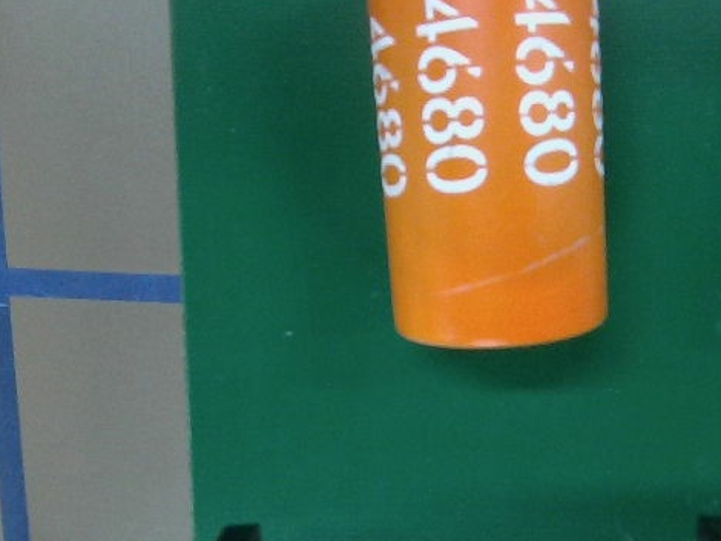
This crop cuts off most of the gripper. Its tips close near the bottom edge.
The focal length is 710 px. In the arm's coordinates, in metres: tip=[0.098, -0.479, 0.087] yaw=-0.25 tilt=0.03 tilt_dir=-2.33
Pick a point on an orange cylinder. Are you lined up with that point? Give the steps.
Orange cylinder: pixel (488, 141)
Where the gripper would land: (469, 493)
Gap right in the image ≈ 0.004 m
Gap up in the image ≈ 0.087 m
Image right, in the arm's axes = (cos(yaw), sin(yaw)) = (cos(-0.25), sin(-0.25)) = (0.969, -0.247)
Image up, in the arm's axes = (-sin(yaw), cos(yaw)) = (0.247, 0.969)
Move = gap right * image right + gap up * image up = 0.004 * (0.969, -0.247) + 0.087 * (0.247, 0.969) = (0.025, 0.083) m
Goal = tip + move = (0.098, -0.479) + (0.025, 0.083) = (0.123, -0.396) m
Distance to move = sqrt(0.025^2 + 0.083^2) = 0.087 m
Lined up (within 0.02 m)? 0.087 >= 0.02, so no
